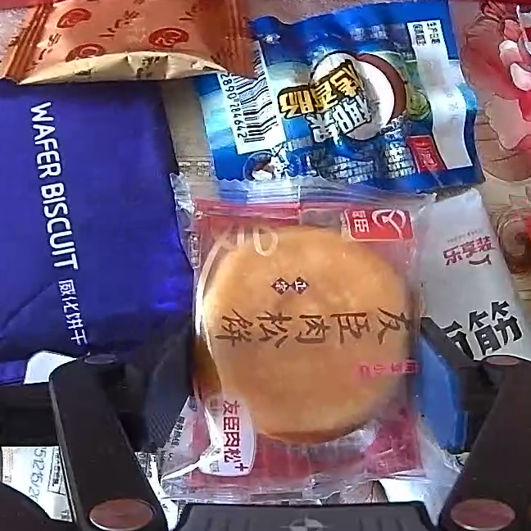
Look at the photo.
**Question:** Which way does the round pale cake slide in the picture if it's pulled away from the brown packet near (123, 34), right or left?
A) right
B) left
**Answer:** A)

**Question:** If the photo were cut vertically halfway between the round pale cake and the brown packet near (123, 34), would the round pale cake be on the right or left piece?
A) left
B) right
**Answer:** B)

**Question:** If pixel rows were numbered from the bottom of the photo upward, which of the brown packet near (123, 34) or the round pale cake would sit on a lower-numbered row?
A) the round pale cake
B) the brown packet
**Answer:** A)

